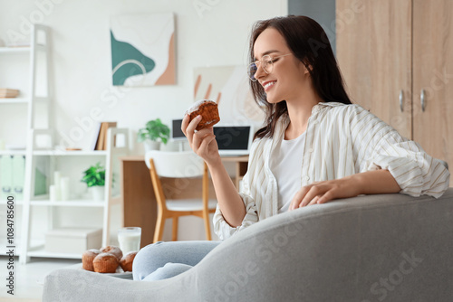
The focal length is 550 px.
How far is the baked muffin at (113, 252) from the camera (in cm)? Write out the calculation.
Opposite edges: (101, 248), (122, 256)
Actual size ≈ 8.6 cm
Size in pixels = √((122 - 101)² + (256 - 248)²) = 22 px
Depth = focal length × actual size / size in pixels = 550 × 8.6 / 22 = 215.0 cm
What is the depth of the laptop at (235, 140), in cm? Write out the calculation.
Opposite edges: (213, 133), (252, 133)
Actual size ≈ 26.8 cm
Size in pixels = 252 - 213 = 39 px
Depth = focal length × actual size / size in pixels = 550 × 26.8 / 39 = 377.9 cm
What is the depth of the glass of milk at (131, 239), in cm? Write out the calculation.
Opposite edges: (125, 227), (125, 255)
Actual size ≈ 11.2 cm
Size in pixels = 255 - 227 = 28 px
Depth = focal length × actual size / size in pixels = 550 × 11.2 / 28 = 220.0 cm
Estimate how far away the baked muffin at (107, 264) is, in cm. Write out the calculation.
Opposite edges: (92, 262), (119, 262)
Actual size ≈ 9.7 cm
Size in pixels = 119 - 92 = 27 px
Depth = focal length × actual size / size in pixels = 550 × 9.7 / 27 = 197.6 cm
